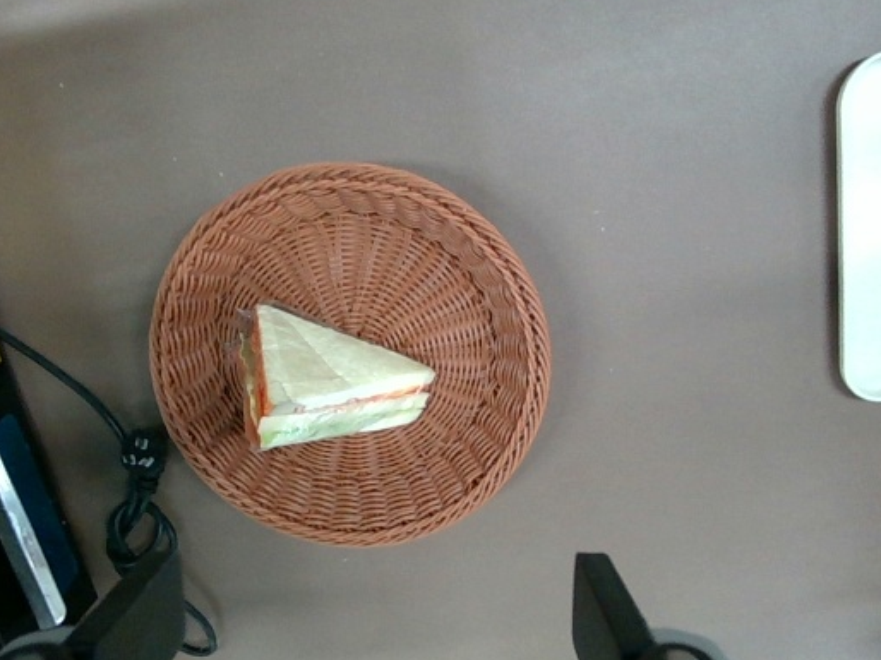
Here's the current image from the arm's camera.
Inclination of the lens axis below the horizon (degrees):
75
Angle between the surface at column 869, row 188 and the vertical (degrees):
89
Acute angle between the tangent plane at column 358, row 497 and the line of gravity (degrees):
36
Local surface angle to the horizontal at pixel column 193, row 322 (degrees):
62
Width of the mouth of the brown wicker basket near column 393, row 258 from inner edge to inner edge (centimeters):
27.3
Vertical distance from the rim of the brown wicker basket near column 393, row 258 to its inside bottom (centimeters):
4.3
